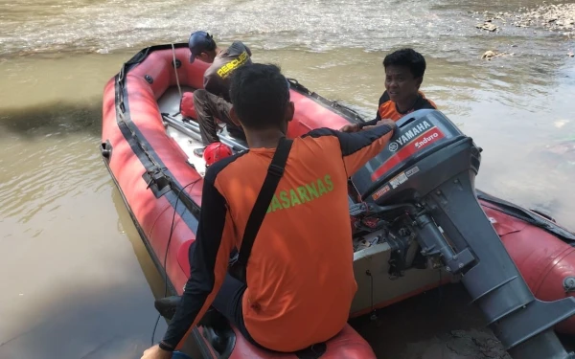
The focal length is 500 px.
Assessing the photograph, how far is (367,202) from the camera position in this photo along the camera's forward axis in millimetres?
2018

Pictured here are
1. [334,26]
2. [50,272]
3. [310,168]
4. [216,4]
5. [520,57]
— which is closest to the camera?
[310,168]

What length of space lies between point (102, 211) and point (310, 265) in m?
2.65

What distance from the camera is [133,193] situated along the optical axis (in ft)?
9.84

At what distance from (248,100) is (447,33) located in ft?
26.6

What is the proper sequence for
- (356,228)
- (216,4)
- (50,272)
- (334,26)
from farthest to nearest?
(216,4) > (334,26) > (50,272) > (356,228)

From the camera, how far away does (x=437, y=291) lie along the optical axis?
2.59 meters

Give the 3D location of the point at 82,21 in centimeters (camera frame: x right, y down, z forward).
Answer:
(-401, -310, 973)

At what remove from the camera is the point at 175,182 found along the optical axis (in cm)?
278

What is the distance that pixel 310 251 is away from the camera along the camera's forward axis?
53.4 inches

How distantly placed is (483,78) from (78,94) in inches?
195

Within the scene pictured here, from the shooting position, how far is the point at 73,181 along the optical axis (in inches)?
157

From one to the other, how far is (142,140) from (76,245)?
812mm

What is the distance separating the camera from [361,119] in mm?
3566

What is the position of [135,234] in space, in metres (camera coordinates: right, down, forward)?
(-1.03, 0.37, 3.37)

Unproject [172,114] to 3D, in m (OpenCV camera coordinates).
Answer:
(-1.07, -0.61, 4.62)

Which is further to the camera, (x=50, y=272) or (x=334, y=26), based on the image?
(x=334, y=26)

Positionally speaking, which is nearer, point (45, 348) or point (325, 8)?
point (45, 348)

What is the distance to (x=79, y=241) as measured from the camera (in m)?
3.28

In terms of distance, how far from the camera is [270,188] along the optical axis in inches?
51.0

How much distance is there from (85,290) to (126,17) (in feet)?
27.6

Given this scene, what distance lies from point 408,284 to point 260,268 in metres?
1.12

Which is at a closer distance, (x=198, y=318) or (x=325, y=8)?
(x=198, y=318)
